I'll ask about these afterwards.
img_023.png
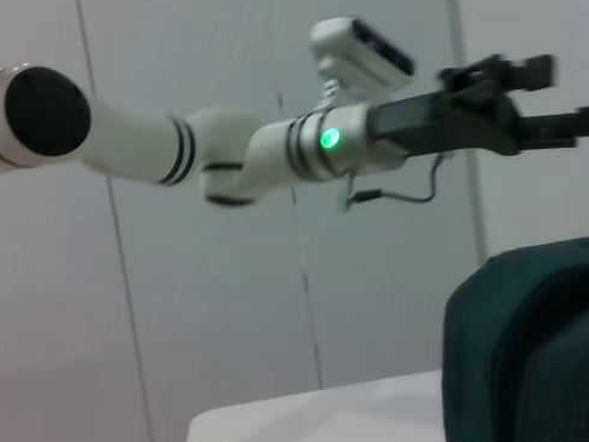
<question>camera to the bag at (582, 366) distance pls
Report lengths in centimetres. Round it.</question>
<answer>The picture puts the bag at (582, 366) at a depth of 36 centimetres.</answer>
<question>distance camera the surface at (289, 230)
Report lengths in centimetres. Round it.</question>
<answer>Judging by eye, the surface at (289, 230) is 149 centimetres from the camera.</answer>
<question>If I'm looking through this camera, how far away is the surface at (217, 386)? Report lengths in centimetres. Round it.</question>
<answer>Along the camera's viewing axis, the surface at (217, 386) is 155 centimetres out.</answer>
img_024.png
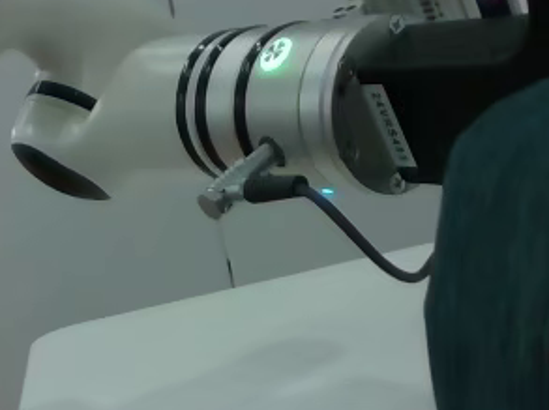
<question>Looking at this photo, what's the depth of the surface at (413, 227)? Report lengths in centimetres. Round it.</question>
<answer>From the lens, the surface at (413, 227) is about 146 centimetres away.</answer>
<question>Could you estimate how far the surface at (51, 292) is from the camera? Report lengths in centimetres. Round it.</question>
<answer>The picture puts the surface at (51, 292) at a depth of 150 centimetres.</answer>
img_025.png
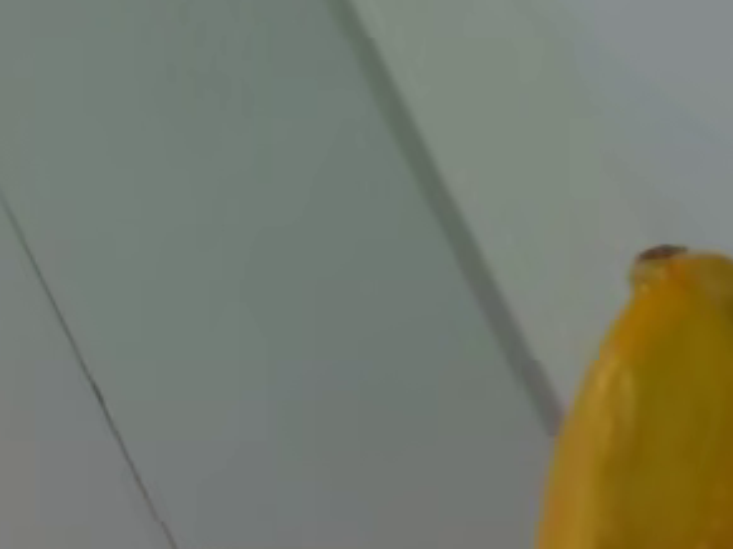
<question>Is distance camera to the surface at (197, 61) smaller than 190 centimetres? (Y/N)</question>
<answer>Y</answer>
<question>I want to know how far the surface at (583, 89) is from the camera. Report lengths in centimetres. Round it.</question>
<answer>The distance between the lens and the surface at (583, 89) is 96 centimetres.</answer>
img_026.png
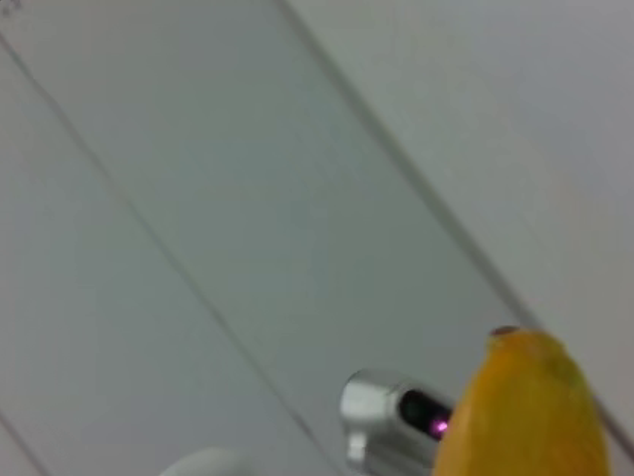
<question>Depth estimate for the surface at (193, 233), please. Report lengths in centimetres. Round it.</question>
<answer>Along the camera's viewing axis, the surface at (193, 233) is 141 centimetres out.</answer>
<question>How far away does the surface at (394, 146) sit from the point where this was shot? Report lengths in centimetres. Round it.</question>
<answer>In camera coordinates, the surface at (394, 146) has a depth of 137 centimetres.</answer>
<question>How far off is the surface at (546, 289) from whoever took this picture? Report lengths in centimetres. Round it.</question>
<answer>The surface at (546, 289) is at a depth of 119 centimetres.</answer>
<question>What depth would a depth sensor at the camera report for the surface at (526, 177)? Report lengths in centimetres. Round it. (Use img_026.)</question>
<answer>The distance between the camera and the surface at (526, 177) comes out to 101 centimetres.</answer>
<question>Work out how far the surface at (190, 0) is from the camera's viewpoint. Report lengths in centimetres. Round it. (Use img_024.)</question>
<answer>Measured from the camera, the surface at (190, 0) is 139 centimetres away.</answer>
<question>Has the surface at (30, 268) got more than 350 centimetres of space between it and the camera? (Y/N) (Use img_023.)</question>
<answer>N</answer>
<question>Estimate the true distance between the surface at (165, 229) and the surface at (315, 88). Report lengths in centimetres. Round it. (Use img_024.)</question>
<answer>Straight-line distance, the surface at (165, 229) to the surface at (315, 88): 110 centimetres.</answer>
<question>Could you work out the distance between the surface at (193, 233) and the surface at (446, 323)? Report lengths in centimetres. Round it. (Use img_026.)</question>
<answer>The estimated distance from the surface at (446, 323) to the surface at (193, 233) is 41 centimetres.</answer>
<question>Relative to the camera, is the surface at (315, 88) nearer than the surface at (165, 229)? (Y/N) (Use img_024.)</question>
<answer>Y</answer>
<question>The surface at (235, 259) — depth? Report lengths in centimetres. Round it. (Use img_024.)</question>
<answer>The camera sees the surface at (235, 259) at a depth of 149 centimetres.</answer>
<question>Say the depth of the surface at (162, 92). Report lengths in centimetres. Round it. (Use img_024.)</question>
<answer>Measured from the camera, the surface at (162, 92) is 45 centimetres away.</answer>
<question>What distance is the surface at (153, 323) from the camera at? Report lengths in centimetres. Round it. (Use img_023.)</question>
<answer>The surface at (153, 323) lies at roughly 154 centimetres from the camera.</answer>
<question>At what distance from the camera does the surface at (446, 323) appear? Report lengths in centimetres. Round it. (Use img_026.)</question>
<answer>The estimated depth of the surface at (446, 323) from the camera is 138 centimetres.</answer>
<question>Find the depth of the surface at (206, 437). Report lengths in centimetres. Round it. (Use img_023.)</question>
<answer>The depth of the surface at (206, 437) is 71 centimetres.</answer>
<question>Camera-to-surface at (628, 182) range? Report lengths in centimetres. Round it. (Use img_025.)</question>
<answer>The camera is separated from the surface at (628, 182) by 97 centimetres.</answer>
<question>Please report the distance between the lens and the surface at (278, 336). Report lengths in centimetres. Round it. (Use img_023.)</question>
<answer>The distance between the camera and the surface at (278, 336) comes out to 152 centimetres.</answer>
